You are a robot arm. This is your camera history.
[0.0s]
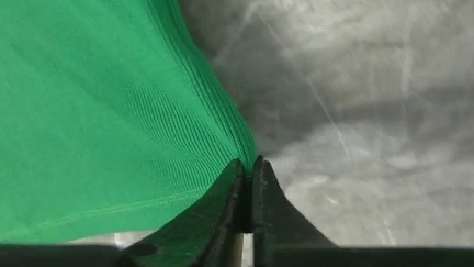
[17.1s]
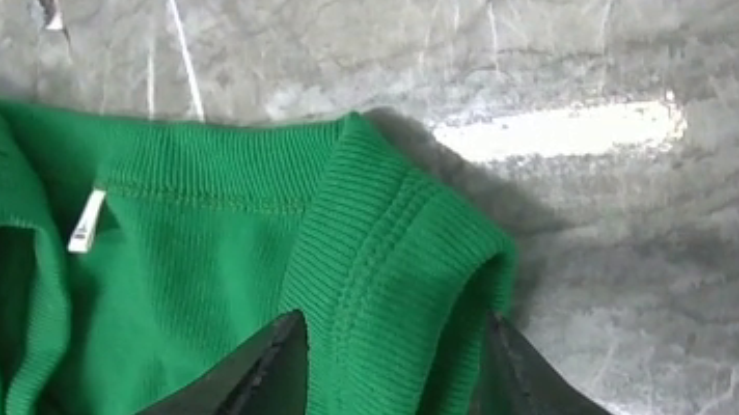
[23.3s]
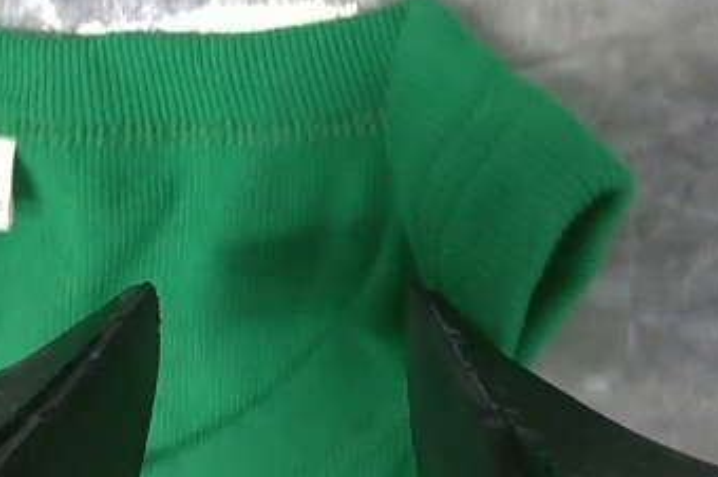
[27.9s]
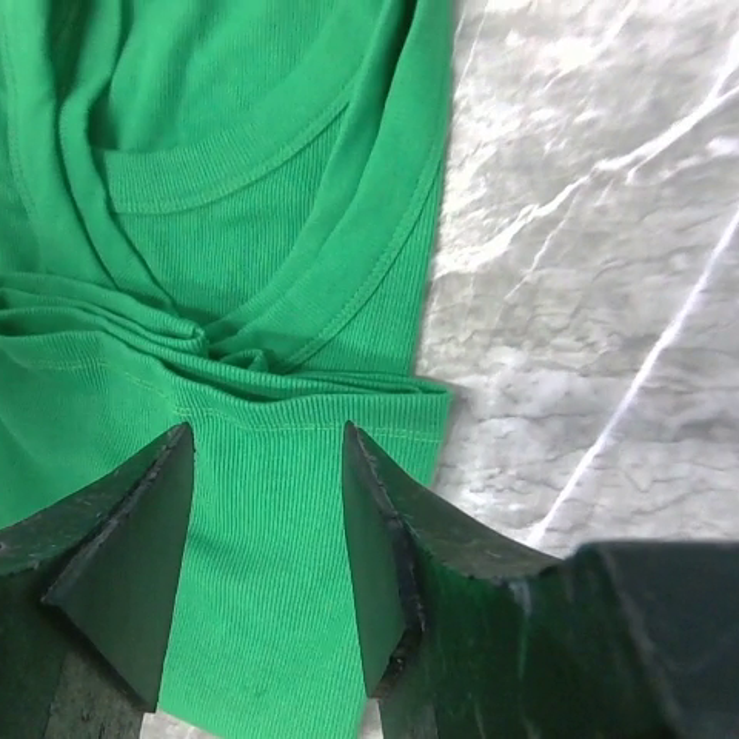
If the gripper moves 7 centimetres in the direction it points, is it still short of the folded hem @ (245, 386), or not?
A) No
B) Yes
A
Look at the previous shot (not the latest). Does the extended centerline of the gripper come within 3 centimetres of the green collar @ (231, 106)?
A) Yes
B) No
A
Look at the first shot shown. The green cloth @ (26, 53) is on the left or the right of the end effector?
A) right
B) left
B
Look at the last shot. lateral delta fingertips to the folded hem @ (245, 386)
left by 0.9 centimetres
